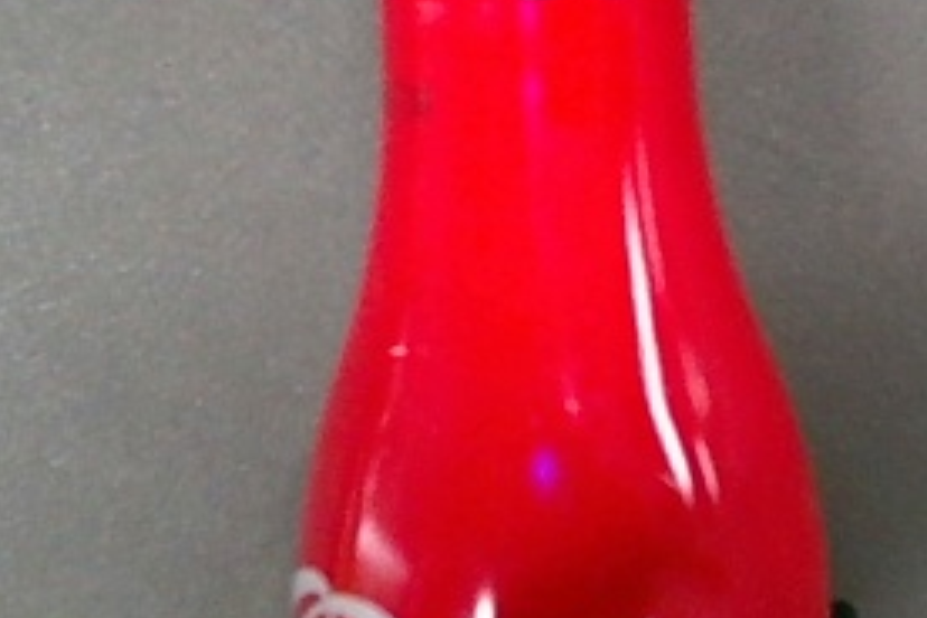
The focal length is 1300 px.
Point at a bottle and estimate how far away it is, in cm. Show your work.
Position in the image: (565, 606)
Opposite edges: (340, 367), (774, 367)
Size in the image = 774 - 340 = 434 px
Real size ≈ 3.8 cm
Depth = focal length × real size / size in the image = 1300 × 3.8 / 434 = 11.4 cm
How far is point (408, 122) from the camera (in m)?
0.109
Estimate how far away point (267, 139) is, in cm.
13.8
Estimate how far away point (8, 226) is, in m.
0.139
